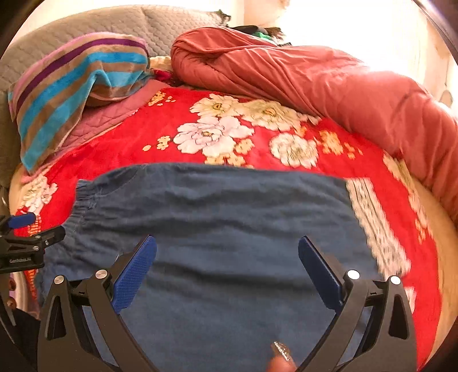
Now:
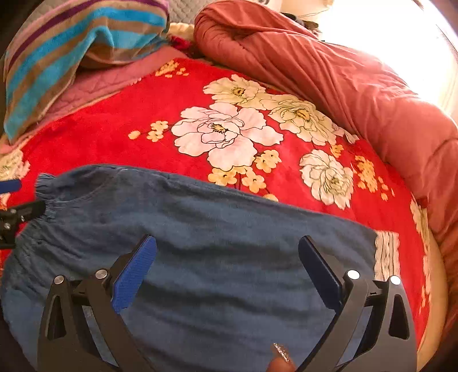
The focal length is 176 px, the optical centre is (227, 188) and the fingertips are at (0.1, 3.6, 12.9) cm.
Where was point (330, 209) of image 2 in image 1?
[297, 169]
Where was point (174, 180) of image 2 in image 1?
[182, 165]
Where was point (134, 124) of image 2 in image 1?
[144, 141]
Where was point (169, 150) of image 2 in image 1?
[174, 152]
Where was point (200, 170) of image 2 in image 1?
[198, 160]
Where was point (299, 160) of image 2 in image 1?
[268, 142]
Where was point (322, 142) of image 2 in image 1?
[287, 128]
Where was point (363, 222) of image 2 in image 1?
[330, 174]
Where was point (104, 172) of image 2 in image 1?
[133, 169]
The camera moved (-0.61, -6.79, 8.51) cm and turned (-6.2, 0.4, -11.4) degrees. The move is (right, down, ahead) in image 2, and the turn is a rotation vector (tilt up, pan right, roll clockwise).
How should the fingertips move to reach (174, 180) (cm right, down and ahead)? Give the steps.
Same point in image 1: (182, 165)
Lens distortion: small
Without the rotation = (182, 165) rotated by (6.2, -0.4, 11.4) degrees = (187, 136)
Parallax in y = 136 - 180 = -44 px
Pixels from centre = 136 - 188 = -52 px
Depth = (focal length × move down - pixels from centre × move ahead) / parallax = (176 × (-6.79) - (-52) × 8.51) / (-44) = (-1195.04 - (-442.52)) / (-44) = -752.52 / (-44) = 17.1 cm
Right of the camera ≈ -5.4 cm
Down from the camera ≈ -0.9 cm
Offset = (right, down, depth) - fingertips = (-5.4, -0.9, 17.1) - (0.1, 3.6, 12.9) = (-5.5, -4.5, 4.2) cm
Is that point where the fingertips would close? no
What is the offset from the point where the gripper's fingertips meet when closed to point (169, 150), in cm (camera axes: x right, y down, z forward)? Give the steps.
Same point in image 1: (174, 152)
Lens distortion: small
Without the rotation = (174, 152) rotated by (6.2, -0.4, 11.4) degrees = (181, 121)
Parallax in y = 121 - 150 = -29 px
Pixels from centre = 121 - 188 = -67 px
Depth = (focal length × move down - pixels from centre × move ahead) / parallax = (176 × (-6.79) - (-67) × 8.51) / (-29) = (-1195.04 - (-570.17)) / (-29) = -624.87 / (-29) = 21.5 cm
Right of the camera ≈ -7.5 cm
Down from the camera ≈ -5.0 cm
Offset = (right, down, depth) - fingertips = (-7.5, -5.0, 21.5) - (0.1, 3.6, 12.9) = (-7.6, -8.6, 8.6) cm
Is that point where the fingertips would close? no
